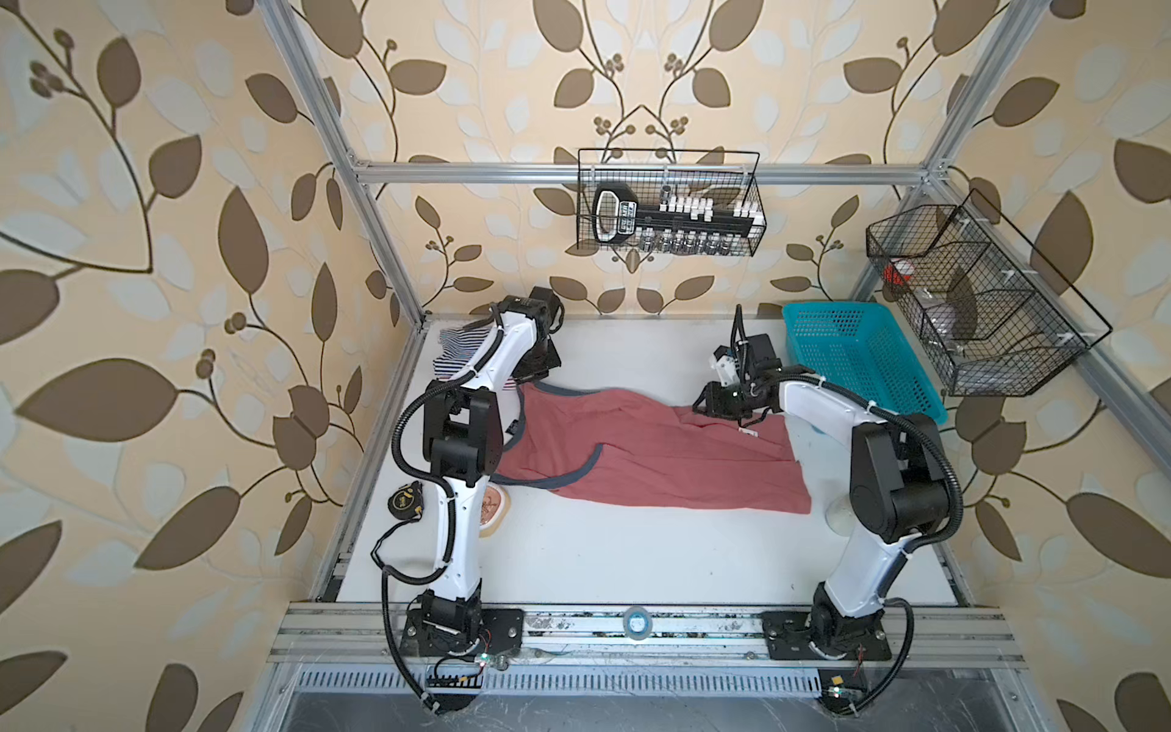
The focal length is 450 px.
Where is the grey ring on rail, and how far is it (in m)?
(637, 622), 0.767 m
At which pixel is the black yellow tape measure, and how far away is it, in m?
(407, 502), 0.875 m
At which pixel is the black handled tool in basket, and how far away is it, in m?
(616, 213), 0.847 m
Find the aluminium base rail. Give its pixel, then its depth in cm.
(970, 670), 76.7 cm
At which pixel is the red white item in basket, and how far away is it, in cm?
(903, 272), 89.9 cm
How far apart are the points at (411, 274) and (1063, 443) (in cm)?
133.6
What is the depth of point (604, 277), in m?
1.166
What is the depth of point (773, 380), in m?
0.702
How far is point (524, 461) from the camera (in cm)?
95.0
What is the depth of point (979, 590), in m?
0.833
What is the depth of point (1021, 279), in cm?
70.5
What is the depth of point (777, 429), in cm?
99.6
